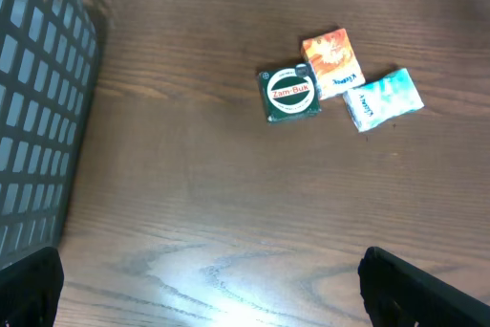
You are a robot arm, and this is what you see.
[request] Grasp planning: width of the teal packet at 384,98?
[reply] 4.5 cm
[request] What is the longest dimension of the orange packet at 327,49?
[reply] 7.4 cm
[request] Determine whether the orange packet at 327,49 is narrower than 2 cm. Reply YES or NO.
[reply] NO
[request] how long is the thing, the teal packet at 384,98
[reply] 7.7 cm
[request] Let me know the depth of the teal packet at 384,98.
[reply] 35.4 cm
